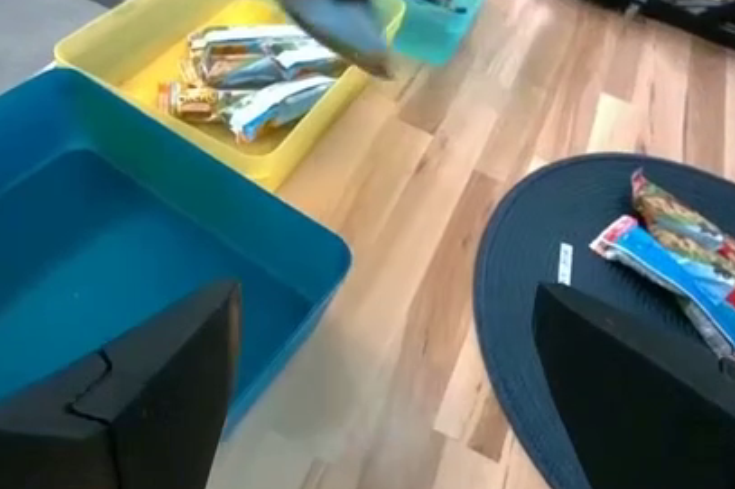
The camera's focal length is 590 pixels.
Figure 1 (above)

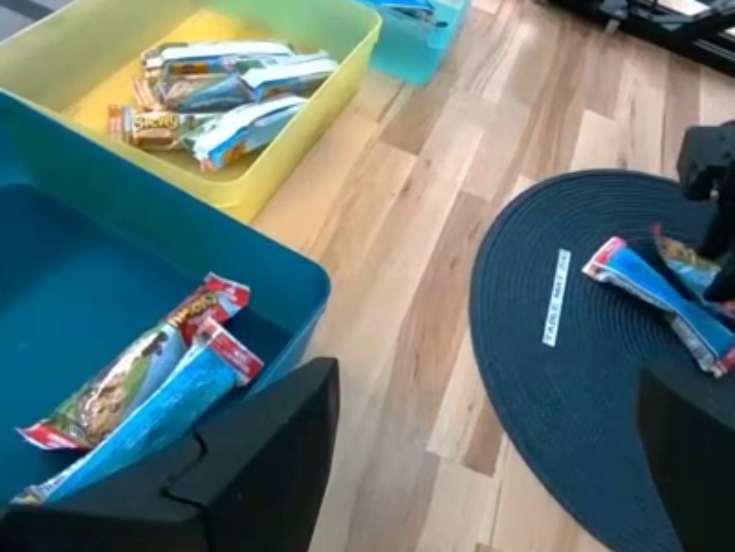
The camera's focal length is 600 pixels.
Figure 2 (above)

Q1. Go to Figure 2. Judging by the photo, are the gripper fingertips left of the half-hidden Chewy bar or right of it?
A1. left

